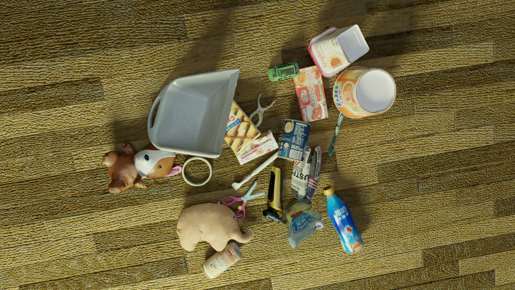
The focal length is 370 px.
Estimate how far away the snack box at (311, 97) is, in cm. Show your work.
Edges: (305, 67), (316, 120)
True span across the line of sight ≈ 15.3 cm
Span in pixels = √((316 − 305)² + (120 − 67)²) = 54 px
Distance = focal length × true span ÷ span in pixels = 370 × 15.3 ÷ 54 = 104.8 cm
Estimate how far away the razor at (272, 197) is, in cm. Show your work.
Edges: (275, 166), (272, 220)
True span across the line of sight ≈ 15.9 cm
Span in pixels = √((275 − 272)² + (220 − 166)²) = 54 px
Distance = focal length × true span ÷ span in pixels = 370 × 15.9 ÷ 54 = 108.9 cm
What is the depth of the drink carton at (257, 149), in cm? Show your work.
Edges: (236, 157), (275, 138)
True span across the line of sight ≈ 12.2 cm
Span in pixels = √((275 − 236)² + (157 − 138)²) = 43 px
Distance = focal length × true span ÷ span in pixels = 370 × 12.2 ÷ 43 = 105.0 cm
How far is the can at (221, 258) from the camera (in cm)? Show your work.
Edges: (204, 273), (238, 247)
True span across the line of sight ≈ 13.0 cm
Span in pixels = √((238 − 204)² + (273 − 247)²) = 43 px
Distance = focal length × true span ÷ span in pixels = 370 × 13.0 ÷ 43 = 111.9 cm
